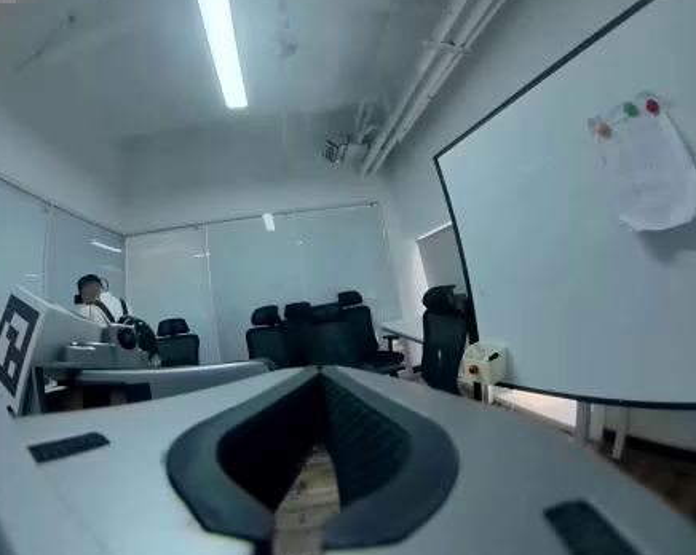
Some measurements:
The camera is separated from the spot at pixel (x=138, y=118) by 1.95 m.
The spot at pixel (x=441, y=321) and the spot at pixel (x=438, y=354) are 0.24 m apart.
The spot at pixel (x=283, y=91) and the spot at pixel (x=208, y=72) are 0.88 m apart.
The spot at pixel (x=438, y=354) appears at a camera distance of 1.64 m.
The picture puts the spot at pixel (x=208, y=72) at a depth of 1.73 m.
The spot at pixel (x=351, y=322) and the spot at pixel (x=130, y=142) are 3.99 m apart.
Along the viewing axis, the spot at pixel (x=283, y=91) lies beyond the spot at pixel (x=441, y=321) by 0.64 m.
